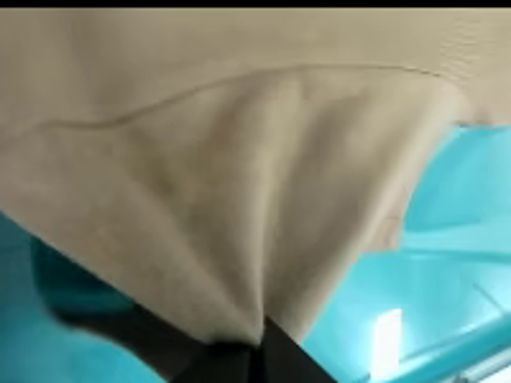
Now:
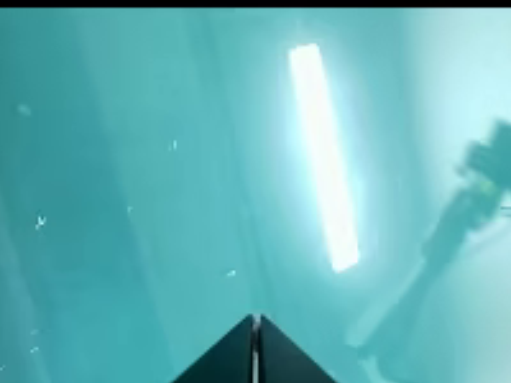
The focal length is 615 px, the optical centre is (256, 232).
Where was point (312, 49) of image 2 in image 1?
out of view
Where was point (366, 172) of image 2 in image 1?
out of view
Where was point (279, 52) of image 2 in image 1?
out of view
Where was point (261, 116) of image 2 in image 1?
out of view
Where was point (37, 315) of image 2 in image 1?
out of view
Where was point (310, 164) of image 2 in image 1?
out of view
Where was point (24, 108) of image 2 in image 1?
out of view
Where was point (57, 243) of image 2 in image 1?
out of view
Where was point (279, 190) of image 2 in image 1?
out of view
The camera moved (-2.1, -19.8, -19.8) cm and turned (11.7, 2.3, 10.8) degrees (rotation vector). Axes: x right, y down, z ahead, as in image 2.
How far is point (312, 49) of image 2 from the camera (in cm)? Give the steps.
Same point in image 1: out of view, so can't triangulate
Estimated depth ≈ 45.0 cm
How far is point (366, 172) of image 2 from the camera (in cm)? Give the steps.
Same point in image 1: out of view, so can't triangulate
Estimated depth ≈ 49.1 cm
